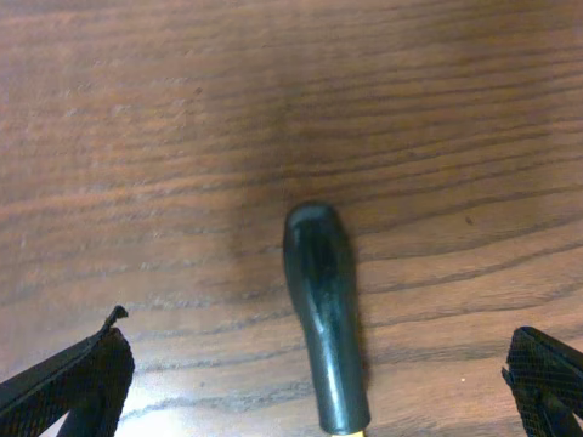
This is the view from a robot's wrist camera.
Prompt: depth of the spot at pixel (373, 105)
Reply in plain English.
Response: The spot at pixel (373, 105) sits about 5.7 inches away.

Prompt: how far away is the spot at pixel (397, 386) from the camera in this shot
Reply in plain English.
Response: I'd say 5.6 inches.

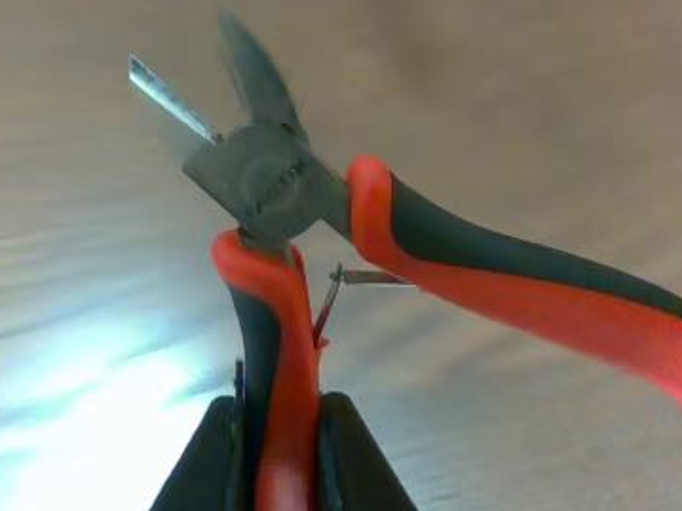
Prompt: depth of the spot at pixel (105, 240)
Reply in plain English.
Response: The spot at pixel (105, 240) sits about 9.3 inches away.

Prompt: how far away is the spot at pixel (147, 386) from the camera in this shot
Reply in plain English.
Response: I'd say 10.0 inches.

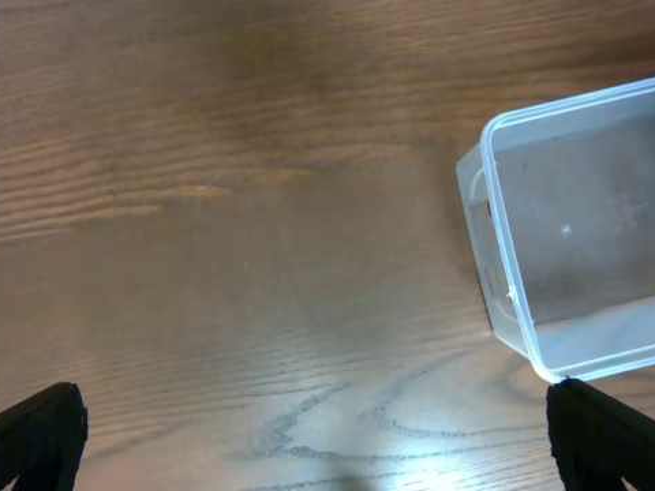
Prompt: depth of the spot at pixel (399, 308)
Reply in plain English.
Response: The spot at pixel (399, 308) sits about 15.1 inches away.

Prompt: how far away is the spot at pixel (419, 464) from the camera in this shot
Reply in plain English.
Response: I'd say 15.0 inches.

